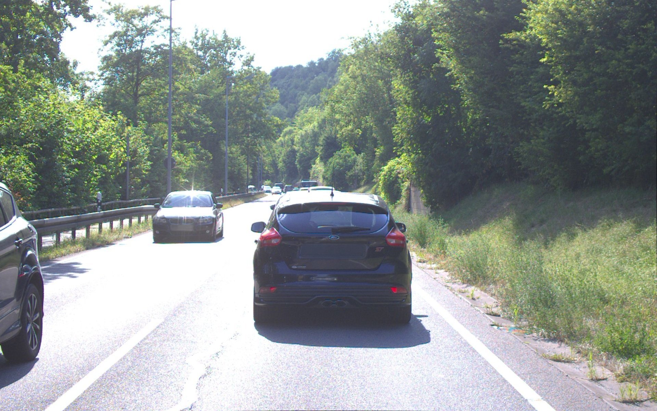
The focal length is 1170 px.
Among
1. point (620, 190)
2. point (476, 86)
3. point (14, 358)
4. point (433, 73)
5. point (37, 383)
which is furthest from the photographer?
point (433, 73)

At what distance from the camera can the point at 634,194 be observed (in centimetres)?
2288

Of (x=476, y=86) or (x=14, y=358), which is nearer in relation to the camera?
(x=14, y=358)

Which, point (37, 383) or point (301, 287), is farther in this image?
point (301, 287)

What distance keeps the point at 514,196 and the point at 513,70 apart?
196 inches

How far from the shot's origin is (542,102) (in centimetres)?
2655

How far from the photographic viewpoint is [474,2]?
30534 millimetres

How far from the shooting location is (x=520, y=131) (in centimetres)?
3084

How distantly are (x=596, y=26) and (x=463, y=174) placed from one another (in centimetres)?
1629

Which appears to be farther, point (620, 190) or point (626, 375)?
point (620, 190)

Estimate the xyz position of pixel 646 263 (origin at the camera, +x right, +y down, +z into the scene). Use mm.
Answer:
(4419, 848, 16183)

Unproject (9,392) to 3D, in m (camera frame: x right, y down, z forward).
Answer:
(-2.39, 1.43, 8.84)

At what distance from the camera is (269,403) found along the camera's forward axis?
8347 millimetres

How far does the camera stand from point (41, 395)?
862 cm

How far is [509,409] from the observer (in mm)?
8185

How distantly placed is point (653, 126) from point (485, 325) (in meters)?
10.2

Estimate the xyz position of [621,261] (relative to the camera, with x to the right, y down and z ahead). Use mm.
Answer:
(4216, 860, 16761)

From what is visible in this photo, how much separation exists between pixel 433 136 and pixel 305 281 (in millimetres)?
28030

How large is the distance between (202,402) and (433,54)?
101 feet

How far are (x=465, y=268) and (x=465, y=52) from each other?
14308 millimetres

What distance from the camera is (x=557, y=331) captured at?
39.7 feet

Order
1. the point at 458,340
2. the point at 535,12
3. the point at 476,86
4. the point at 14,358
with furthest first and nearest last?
the point at 476,86
the point at 535,12
the point at 458,340
the point at 14,358

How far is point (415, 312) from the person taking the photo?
12874 mm
